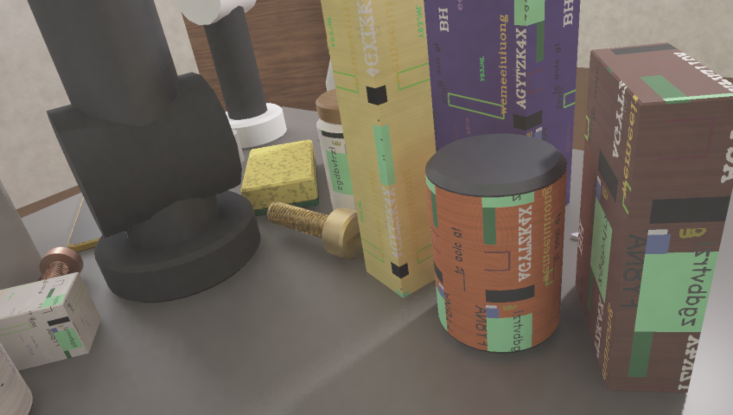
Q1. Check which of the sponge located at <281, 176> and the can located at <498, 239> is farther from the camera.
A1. the sponge

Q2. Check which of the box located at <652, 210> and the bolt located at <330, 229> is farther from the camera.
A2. the bolt

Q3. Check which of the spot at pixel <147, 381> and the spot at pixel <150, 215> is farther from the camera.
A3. the spot at pixel <150, 215>

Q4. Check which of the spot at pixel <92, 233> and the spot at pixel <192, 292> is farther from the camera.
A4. the spot at pixel <92, 233>

